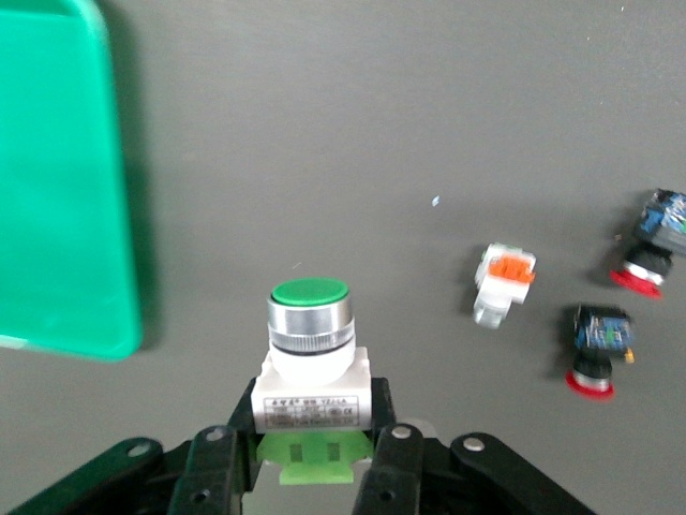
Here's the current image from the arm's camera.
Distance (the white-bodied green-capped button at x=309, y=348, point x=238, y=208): 0.261 m
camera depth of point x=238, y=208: 0.365 m
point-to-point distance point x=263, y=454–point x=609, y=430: 0.394 m
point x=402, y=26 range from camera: 0.297 m
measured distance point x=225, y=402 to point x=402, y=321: 0.218 m
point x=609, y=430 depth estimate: 0.395 m
